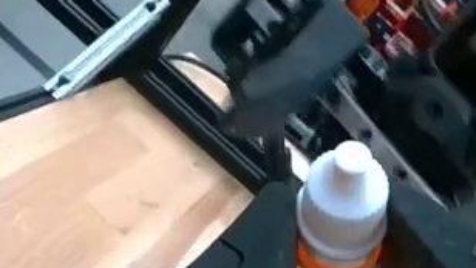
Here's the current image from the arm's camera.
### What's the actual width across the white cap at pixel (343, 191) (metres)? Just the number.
0.016

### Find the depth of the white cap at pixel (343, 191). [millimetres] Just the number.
87

